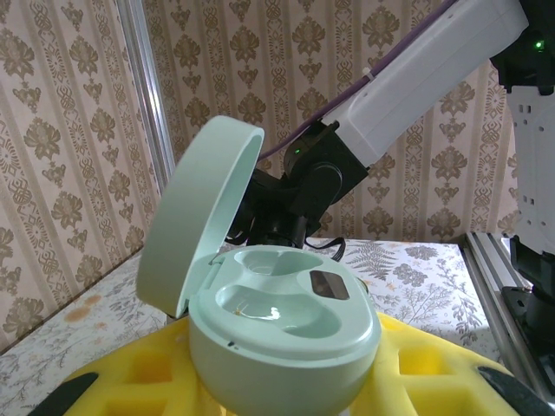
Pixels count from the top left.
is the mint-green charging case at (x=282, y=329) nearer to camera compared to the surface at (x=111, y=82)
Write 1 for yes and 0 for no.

1

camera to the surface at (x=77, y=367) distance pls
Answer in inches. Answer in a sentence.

The depth of the surface at (x=77, y=367) is 18.7 in.

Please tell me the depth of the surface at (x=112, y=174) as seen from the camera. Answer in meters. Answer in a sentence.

Along the camera's viewing axis, the surface at (x=112, y=174) is 0.737 m out.

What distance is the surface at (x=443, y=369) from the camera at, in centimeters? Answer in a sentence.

The surface at (x=443, y=369) is at a depth of 6.5 cm.

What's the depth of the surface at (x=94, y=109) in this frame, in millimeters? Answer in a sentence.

Relative to the camera, the surface at (x=94, y=109) sits at a depth of 688 mm.

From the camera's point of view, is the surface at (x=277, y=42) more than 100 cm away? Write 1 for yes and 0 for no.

0

